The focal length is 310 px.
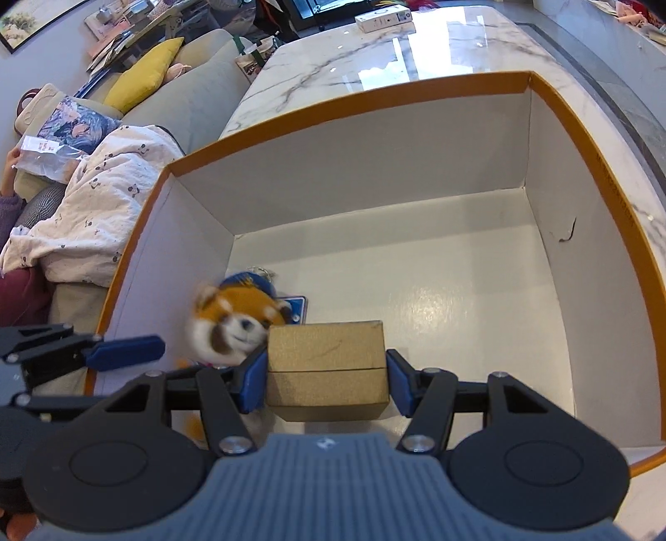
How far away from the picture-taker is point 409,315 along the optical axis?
0.21 metres

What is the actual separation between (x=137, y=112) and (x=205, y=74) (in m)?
0.30

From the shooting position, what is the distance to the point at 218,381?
0.282ft

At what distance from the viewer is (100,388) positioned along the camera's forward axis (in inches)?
6.08

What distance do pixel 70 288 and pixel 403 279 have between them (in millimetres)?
728

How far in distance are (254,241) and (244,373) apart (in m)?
0.22

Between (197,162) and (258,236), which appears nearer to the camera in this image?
(197,162)

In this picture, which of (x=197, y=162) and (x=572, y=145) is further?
(x=197, y=162)

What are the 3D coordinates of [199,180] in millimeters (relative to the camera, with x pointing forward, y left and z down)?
(244, 110, -85)

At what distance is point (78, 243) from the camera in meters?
0.53

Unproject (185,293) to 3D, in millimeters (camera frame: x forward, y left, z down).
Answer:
(244, 119, 12)

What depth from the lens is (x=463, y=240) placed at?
223 millimetres

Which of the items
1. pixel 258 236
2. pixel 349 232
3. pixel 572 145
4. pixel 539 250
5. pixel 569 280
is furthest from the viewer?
pixel 258 236

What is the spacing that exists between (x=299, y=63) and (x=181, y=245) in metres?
0.51

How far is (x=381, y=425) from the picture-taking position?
0.17m

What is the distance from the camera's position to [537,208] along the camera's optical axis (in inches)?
7.70

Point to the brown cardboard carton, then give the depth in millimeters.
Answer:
(328,368), 128 millimeters

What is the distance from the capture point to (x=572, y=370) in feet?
0.48
